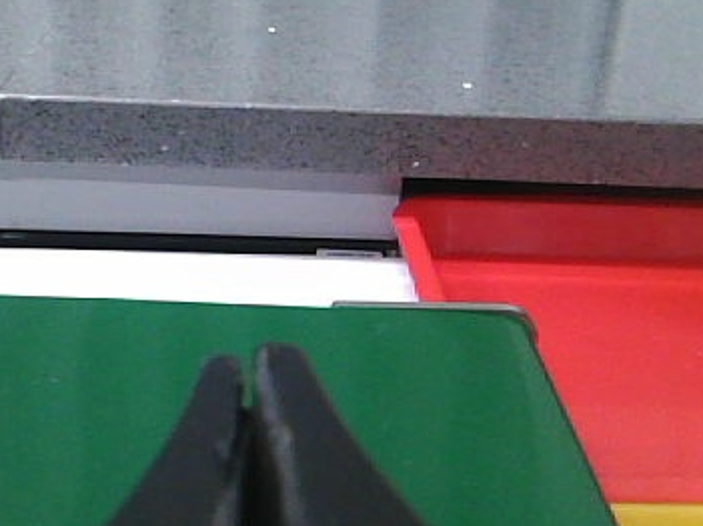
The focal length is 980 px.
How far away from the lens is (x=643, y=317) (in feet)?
1.75

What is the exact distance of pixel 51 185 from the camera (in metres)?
0.55

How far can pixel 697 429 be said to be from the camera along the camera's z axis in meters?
0.46

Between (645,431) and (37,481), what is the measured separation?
26.9 centimetres

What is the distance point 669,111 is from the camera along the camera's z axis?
54.8 centimetres

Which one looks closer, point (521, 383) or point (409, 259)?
point (521, 383)

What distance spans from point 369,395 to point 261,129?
221 millimetres

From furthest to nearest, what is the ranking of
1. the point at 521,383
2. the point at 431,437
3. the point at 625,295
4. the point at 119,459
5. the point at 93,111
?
the point at 625,295 → the point at 93,111 → the point at 521,383 → the point at 431,437 → the point at 119,459

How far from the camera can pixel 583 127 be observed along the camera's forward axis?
0.53m

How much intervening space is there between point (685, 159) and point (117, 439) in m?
0.36

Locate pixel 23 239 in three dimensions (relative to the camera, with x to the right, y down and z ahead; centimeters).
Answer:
(-19.2, -1.3, 56.4)

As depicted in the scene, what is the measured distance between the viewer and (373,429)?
32.8 cm

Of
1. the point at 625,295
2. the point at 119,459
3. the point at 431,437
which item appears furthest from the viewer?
the point at 625,295

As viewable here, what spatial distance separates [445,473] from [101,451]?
105mm

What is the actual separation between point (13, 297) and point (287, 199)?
8.67 inches

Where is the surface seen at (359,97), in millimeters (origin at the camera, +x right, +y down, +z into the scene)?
(5, -92, 542)

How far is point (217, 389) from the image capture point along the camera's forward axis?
0.10 metres

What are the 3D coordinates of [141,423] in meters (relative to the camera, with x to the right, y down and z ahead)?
(-0.067, 0.051, 0.318)

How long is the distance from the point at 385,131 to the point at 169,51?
0.16 meters

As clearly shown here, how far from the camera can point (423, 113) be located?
52.6cm

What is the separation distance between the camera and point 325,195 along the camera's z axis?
56.7 centimetres

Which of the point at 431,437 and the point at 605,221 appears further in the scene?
the point at 605,221

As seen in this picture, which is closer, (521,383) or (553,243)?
(521,383)
